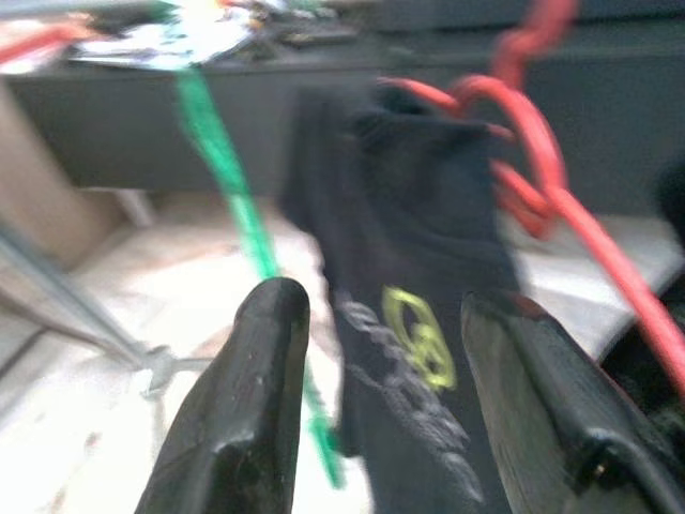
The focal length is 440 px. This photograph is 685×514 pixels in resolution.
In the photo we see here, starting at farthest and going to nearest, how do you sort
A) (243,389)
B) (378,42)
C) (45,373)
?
(45,373), (378,42), (243,389)

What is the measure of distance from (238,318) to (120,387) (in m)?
1.01

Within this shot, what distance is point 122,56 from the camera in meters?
0.96

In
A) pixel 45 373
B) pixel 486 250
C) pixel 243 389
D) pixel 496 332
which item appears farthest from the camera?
pixel 45 373

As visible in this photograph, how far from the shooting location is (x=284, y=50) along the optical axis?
86.1cm

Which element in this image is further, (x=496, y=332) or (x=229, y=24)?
(x=229, y=24)

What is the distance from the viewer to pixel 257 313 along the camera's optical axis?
79 mm

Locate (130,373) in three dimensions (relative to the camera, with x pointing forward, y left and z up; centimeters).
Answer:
(96.1, 48.7, -25.7)

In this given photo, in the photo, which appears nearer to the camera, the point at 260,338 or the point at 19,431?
the point at 260,338

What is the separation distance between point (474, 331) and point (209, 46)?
3.168 feet

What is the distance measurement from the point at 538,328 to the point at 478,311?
0.02m

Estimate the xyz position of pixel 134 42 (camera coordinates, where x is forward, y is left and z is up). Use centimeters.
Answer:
(92.9, 46.3, 46.7)

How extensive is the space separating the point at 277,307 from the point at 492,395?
0.145 ft

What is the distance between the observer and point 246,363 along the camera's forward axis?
0.07 m

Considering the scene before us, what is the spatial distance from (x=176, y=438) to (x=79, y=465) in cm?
98.0

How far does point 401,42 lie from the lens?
0.81m

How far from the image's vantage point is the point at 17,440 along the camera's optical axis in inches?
34.19

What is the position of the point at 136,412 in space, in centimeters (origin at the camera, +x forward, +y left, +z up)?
(89.0, 43.8, -32.0)

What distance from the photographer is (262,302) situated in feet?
0.27

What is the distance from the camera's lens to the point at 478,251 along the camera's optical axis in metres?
0.18

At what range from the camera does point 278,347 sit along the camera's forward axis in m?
0.07

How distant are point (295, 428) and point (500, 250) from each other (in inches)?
5.40
